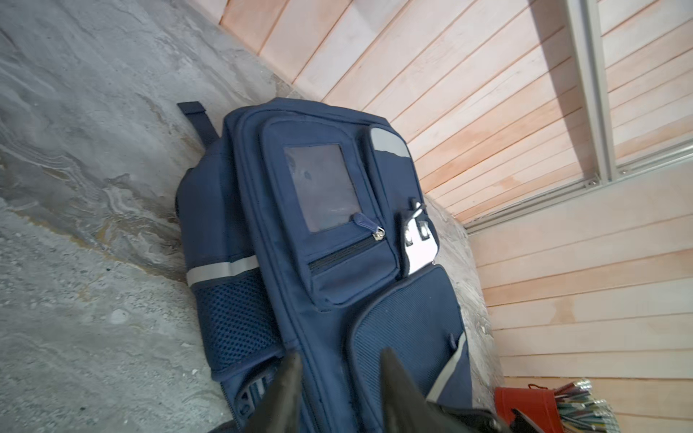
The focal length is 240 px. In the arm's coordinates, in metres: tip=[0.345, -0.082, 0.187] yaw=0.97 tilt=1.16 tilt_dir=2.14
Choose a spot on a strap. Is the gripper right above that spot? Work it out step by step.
Strap: pixel (193, 110)
Going straight down, the gripper lands at: (218, 372)
Offset right in the image ≈ -0.074 m
Offset up in the image ≈ 0.248 m
Image right, in the arm's axes = (cos(yaw), sin(yaw)) = (cos(0.97), sin(0.97)) = (0.565, 0.825)
Image up, in the arm's axes = (-sin(yaw), cos(yaw)) = (-0.825, 0.565)
Move = offset right × image right + offset up × image up = -0.074 × (0.565, 0.825) + 0.248 × (-0.825, 0.565) = (-0.246, 0.079) m
Goal = tip + move = (0.345, -0.082) + (-0.246, 0.079) = (0.099, -0.003) m
Distance to move = √((-0.246)² + 0.079²) = 0.258 m
Lined up (within 0.02 m)? 0.258 ≥ 0.02, so no
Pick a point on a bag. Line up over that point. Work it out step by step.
Bag: pixel (309, 230)
Going straight down, the gripper lands at: (218, 372)
Offset right in the image ≈ 0.034 m
Offset up in the image ≈ 0.099 m
Image right, in the arm's axes = (cos(yaw), sin(yaw)) = (cos(0.97), sin(0.97)) = (0.565, 0.825)
Image up, in the arm's axes = (-sin(yaw), cos(yaw)) = (-0.825, 0.565)
Move = offset right × image right + offset up × image up = 0.034 × (0.565, 0.825) + 0.099 × (-0.825, 0.565) = (-0.062, 0.084) m
Goal = tip + move = (0.345, -0.082) + (-0.062, 0.084) = (0.283, 0.002) m
Distance to move = √((-0.062)² + 0.084²) = 0.104 m
Already lined up (within 0.02 m)? 0.104 ≥ 0.02, so no
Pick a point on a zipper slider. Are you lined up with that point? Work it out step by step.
Zipper slider: pixel (362, 220)
Going straight down, the gripper lands at: (218, 372)
Offset right in the image ≈ 0.094 m
Offset up in the image ≈ 0.127 m
Image right, in the arm's axes = (cos(yaw), sin(yaw)) = (cos(0.97), sin(0.97)) = (0.565, 0.825)
Image up, in the arm's axes = (-sin(yaw), cos(yaw)) = (-0.825, 0.565)
Move = offset right × image right + offset up × image up = 0.094 × (0.565, 0.825) + 0.127 × (-0.825, 0.565) = (-0.052, 0.149) m
Goal = tip + move = (0.345, -0.082) + (-0.052, 0.149) = (0.293, 0.067) m
Distance to move = √((-0.052)² + 0.149²) = 0.158 m
Lined up (within 0.02 m)? 0.158 ≥ 0.02, so no
